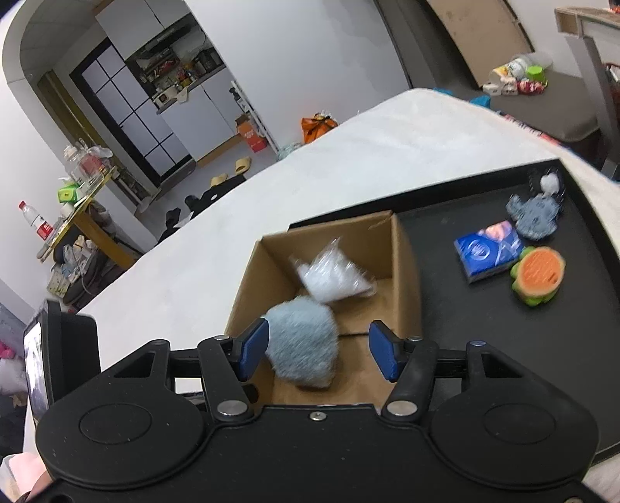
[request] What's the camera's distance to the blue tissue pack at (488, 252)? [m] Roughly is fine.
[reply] 0.25m
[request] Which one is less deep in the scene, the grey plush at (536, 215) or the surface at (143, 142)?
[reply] the grey plush at (536, 215)
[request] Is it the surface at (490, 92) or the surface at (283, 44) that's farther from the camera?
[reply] the surface at (283, 44)
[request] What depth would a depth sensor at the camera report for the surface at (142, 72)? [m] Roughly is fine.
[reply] 2.01m
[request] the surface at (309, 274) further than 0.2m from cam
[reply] yes
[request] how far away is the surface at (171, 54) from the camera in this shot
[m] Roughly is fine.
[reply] 1.99m
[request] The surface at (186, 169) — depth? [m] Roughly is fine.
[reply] 2.64m
